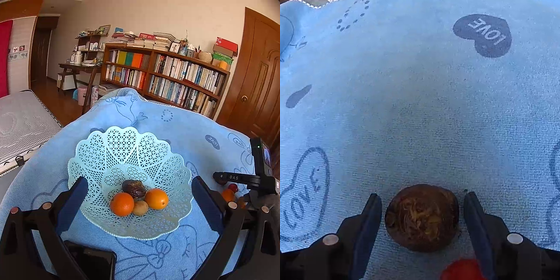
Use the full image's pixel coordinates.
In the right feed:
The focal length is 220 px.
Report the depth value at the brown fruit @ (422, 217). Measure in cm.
Around 10.5 centimetres.
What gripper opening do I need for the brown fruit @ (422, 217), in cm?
Looks like 4.1 centimetres.
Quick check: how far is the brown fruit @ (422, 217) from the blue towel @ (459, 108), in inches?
~3.4 inches
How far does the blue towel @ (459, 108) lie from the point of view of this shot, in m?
Approximately 0.157 metres.
